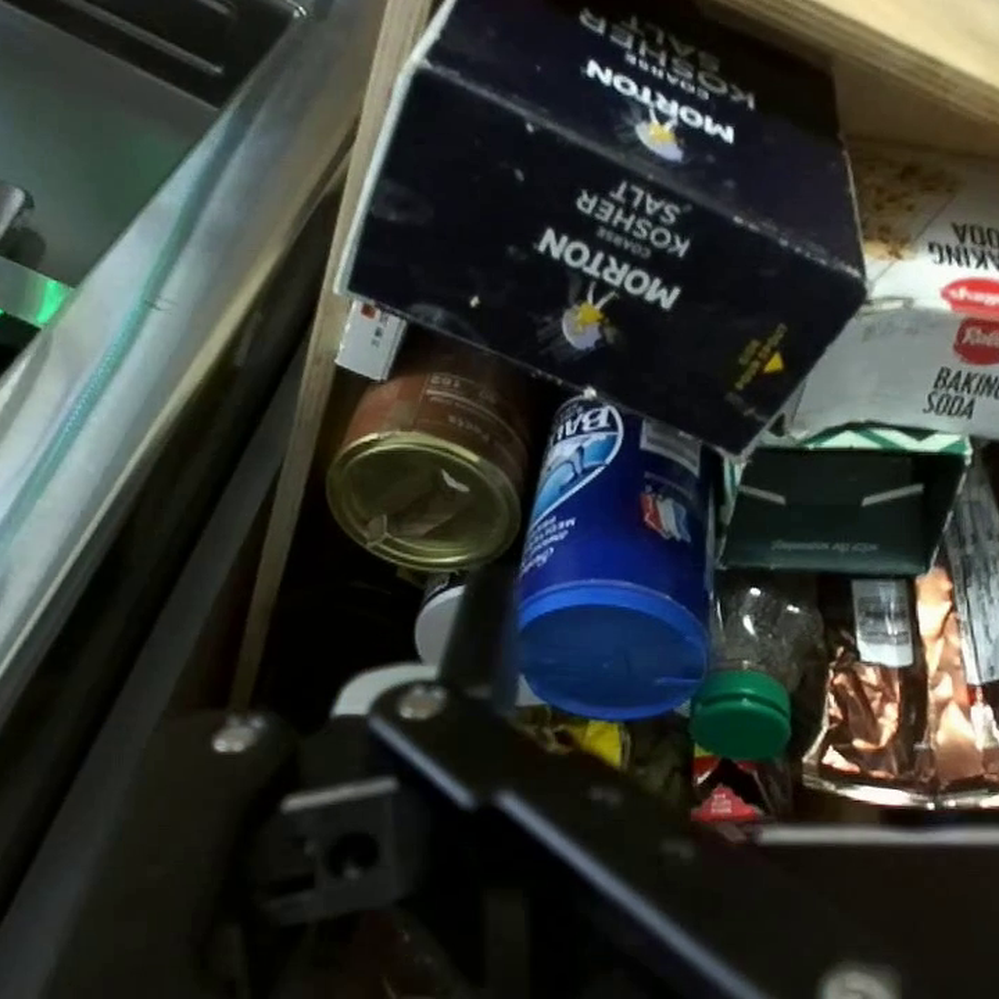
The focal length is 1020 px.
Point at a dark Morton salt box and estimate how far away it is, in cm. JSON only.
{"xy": [607, 222], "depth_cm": 26.4}
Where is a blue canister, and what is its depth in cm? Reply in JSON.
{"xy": [613, 570], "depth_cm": 34.2}
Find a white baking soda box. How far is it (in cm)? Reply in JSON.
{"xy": [937, 300], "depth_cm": 33.4}
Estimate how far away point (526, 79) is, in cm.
26.7
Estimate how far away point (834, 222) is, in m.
0.289
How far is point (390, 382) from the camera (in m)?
0.411
